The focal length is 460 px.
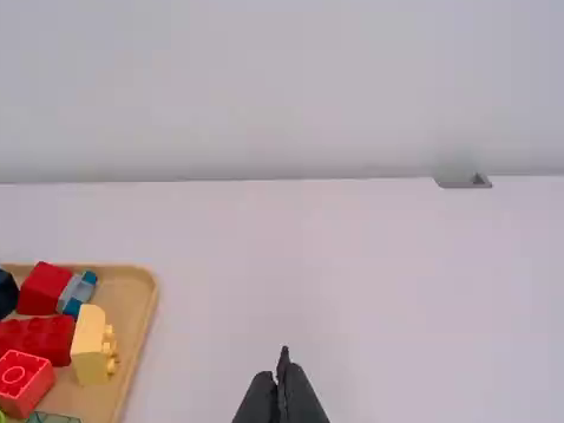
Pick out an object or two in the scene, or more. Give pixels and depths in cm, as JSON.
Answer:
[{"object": "yellow block", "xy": [91, 345], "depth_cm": 29.6}, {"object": "wooden tray", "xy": [141, 292], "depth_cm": 38.8}, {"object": "long red block", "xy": [20, 340], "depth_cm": 31.2}]

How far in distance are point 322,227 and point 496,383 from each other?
22.0 cm

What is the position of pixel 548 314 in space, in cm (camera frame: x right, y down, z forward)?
(21.7, 8.4, 37.3)

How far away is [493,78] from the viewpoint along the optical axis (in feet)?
1.797

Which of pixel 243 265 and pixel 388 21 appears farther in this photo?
pixel 388 21

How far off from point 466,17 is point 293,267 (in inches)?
13.31

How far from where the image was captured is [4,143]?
0.554 m

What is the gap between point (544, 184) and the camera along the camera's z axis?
1.858 ft

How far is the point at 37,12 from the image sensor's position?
0.482 m

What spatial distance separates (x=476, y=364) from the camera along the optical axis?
33.0cm

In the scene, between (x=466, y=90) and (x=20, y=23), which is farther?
(x=466, y=90)

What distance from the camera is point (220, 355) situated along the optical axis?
0.334 meters

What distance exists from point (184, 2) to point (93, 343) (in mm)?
359

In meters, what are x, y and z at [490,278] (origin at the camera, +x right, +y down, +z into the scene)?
(0.187, 0.060, 0.413)

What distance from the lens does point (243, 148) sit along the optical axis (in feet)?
1.886

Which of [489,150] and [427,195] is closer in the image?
[427,195]

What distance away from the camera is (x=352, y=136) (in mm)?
576

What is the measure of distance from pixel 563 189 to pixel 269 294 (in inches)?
15.76
